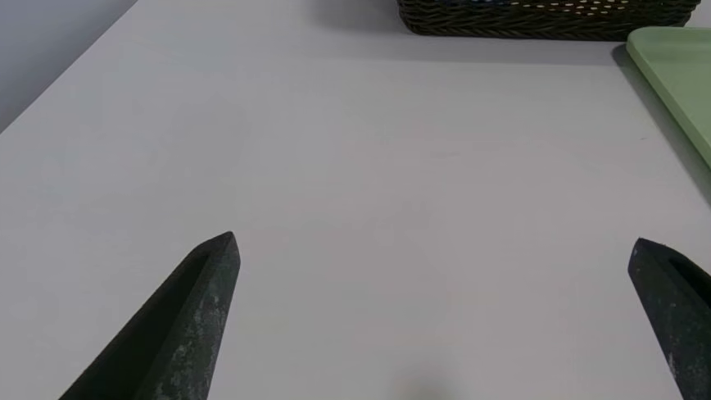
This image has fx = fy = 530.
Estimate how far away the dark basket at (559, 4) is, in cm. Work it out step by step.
True size ≈ 23.7 cm
Edges: (397, 4), (698, 4)
Apparent size = 698 - 397 = 301 px
Depth = focal length × true size / apparent size = 530 × 23.7 / 301 = 41.7 cm
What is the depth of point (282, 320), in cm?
22.2
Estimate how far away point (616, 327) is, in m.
0.222
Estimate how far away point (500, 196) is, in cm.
28.4
